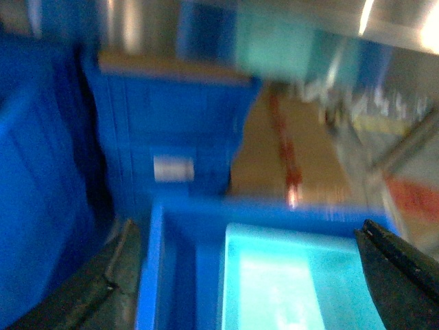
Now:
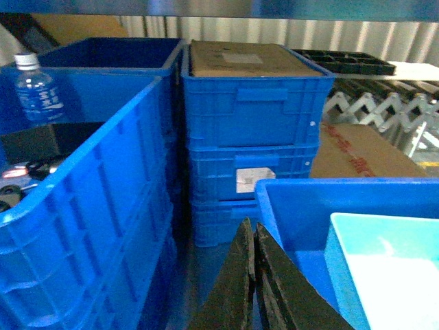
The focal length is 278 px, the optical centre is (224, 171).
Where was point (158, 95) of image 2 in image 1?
[51, 90]
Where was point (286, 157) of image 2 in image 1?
[204, 153]
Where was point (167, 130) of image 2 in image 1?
[75, 111]
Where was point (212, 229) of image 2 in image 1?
[130, 203]
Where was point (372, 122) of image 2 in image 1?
[317, 94]
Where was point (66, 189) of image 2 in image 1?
out of view
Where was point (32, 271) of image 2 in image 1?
out of view
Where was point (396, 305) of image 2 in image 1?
[262, 305]
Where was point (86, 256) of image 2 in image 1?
out of view
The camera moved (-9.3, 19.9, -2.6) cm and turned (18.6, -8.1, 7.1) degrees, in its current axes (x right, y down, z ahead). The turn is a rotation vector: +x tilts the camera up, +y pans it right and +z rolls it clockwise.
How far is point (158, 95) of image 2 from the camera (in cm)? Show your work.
Match in image 1: (51, 90)
Lens distortion: small
Without the rotation = (51, 90) rotated by (-18.6, 8.1, -7.1) degrees = (103, 202)
Disparity in y = 202 - 95 = 107 px
Pixels from centre = 202 - 171 = 31 px
Depth = (focal length · move down - pixels from centre · move ahead) / disparity = (278 · 19.9 - 31 · (-2.6)) / 107 = (5532.2 - (-80.6)) / 107 = 5612.8 / 107 = 52.5 cm
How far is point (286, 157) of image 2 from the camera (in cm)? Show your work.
Match in image 1: (204, 153)
Lens distortion: small
Without the rotation = (204, 153) rotated by (-18.6, 8.1, -7.1) degrees = (247, 245)
Disparity in y = 245 - 157 = 88 px
Pixels from centre = 245 - 171 = 74 px
Depth = (focal length · move down - pixels from centre · move ahead) / disparity = (278 · 19.9 - 74 · (-2.6)) / 88 = (5532.2 - (-192.4)) / 88 = 5724.6 / 88 = 65.1 cm
